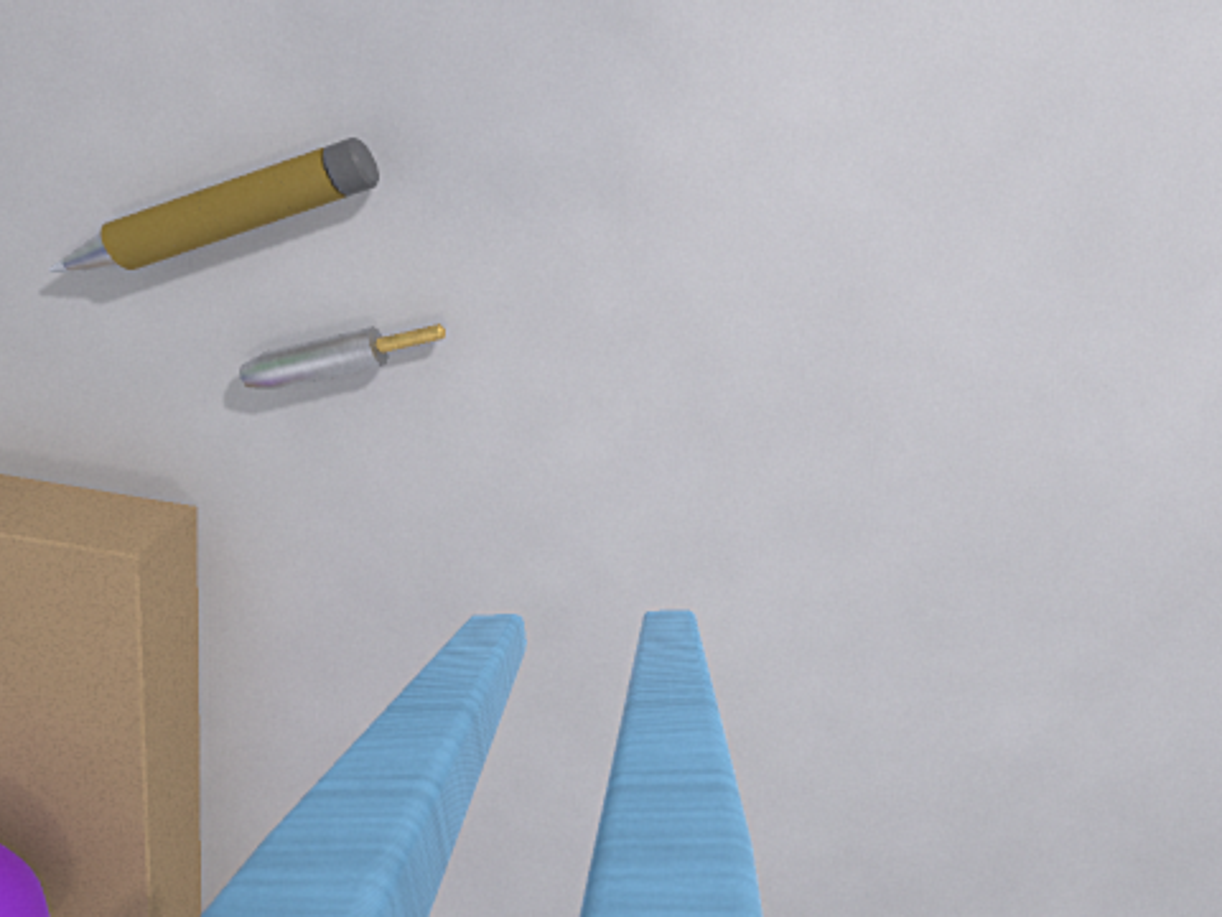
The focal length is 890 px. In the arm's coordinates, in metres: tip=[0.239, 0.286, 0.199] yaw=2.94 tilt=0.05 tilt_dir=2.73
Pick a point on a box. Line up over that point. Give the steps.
Box: pixel (59, 683)
Where the gripper would land: (639, 371)
Offset right in the picture ≈ -0.160 m
Offset up in the picture ≈ -0.071 m
Picture right, in the arm's axes = (cos(yaw), sin(yaw)) = (cos(2.94), sin(2.94)) = (-0.980, 0.200)
Picture up, in the arm's axes = (-sin(yaw), cos(yaw)) = (-0.200, -0.980)
Move = offset right × picture right + offset up × picture up = -0.160 × (-0.980, 0.200) + (-0.071) × (-0.200, -0.980) = (0.171, 0.038) m
Target = tip + move = (0.239, 0.286) + (0.171, 0.038) = (0.410, 0.324) m
Distance to move = √(0.171² + 0.038²) = 0.175 m
Lined up to begin with (within 0.02 m)? 0.175 ≥ 0.02, so no
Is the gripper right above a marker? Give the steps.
Marker: pixel (227, 210)
Where the gripper would land: (639, 371)
Offset right in the picture ≈ -0.095 m
Offset up in the picture ≈ 0.048 m
Picture right, in the arm's axes = (cos(yaw), sin(yaw)) = (cos(2.94), sin(2.94)) = (-0.980, 0.200)
Picture up, in the arm's axes = (-sin(yaw), cos(yaw)) = (-0.200, -0.980)
Move = offset right × picture right + offset up × picture up = -0.095 × (-0.980, 0.200) + 0.048 × (-0.200, -0.980) = (0.084, -0.066) m
Target = tip + move = (0.239, 0.286) + (0.084, -0.066) = (0.323, 0.220) m
Distance to move = √(0.084² + (-0.066)²) = 0.107 m
Lined up (within 0.02 m)? 0.107 ≥ 0.02, so no
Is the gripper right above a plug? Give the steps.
Plug: pixel (329, 357)
Where the gripper would land: (639, 371)
Offset right in the picture ≈ -0.079 m
Offset up in the picture ≈ 0.010 m
Picture right, in the arm's axes = (cos(yaw), sin(yaw)) = (cos(2.94), sin(2.94)) = (-0.980, 0.200)
Picture up, in the arm's axes = (-sin(yaw), cos(yaw)) = (-0.200, -0.980)
Move = offset right × picture right + offset up × picture up = -0.079 × (-0.980, 0.200) + 0.010 × (-0.200, -0.980) = (0.075, -0.026) m
Target = tip + move = (0.239, 0.286) + (0.075, -0.026) = (0.314, 0.260) m
Distance to move = √(0.075² + (-0.026)²) = 0.079 m
Lined up (within 0.02 m)? 0.079 ≥ 0.02, so no
